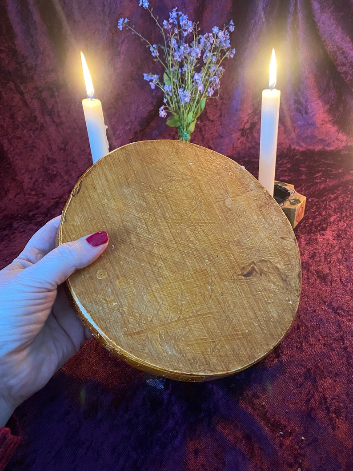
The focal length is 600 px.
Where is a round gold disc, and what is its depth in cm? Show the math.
Location: (182, 261)
Edges: (105, 157), (257, 360)
Apparent size = sqrt((257 - 105)^2 + (360 - 157)^2) = 254 px
Actual size ≈ 17.3 cm
Depth = focal length * actual size / apparent size = 600 * 17.3 / 254 = 40.9 cm
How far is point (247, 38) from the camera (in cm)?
70.1
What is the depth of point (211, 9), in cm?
67.0
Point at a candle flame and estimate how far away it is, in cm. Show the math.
Location: (87, 78)
Edges: (81, 50), (91, 98)
Apparent size = sqrt((91 - 81)^2 + (98 - 50)^2) = 49 px
Actual size ≈ 4.3 cm
Depth = focal length * actual size / apparent size = 600 * 4.3 / 49 = 52.7 cm
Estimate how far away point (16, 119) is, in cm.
64.9
